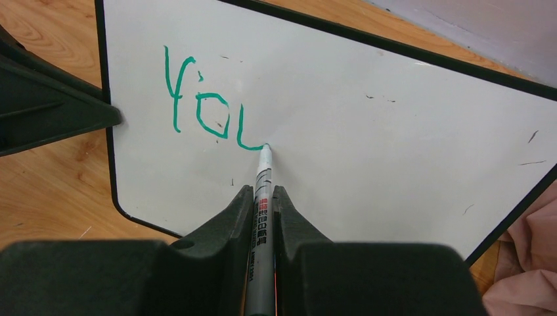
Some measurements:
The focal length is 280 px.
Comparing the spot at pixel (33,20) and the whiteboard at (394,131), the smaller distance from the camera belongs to the whiteboard at (394,131).
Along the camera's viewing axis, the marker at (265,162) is 17.4 centimeters out.
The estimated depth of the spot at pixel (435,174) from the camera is 18.0 centimeters.
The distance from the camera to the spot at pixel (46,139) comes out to 19.0 centimeters.
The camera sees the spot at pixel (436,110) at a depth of 16.1 centimeters.
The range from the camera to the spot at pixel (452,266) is 3.2 centimeters.
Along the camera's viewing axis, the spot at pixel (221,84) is 18.3 centimeters out.
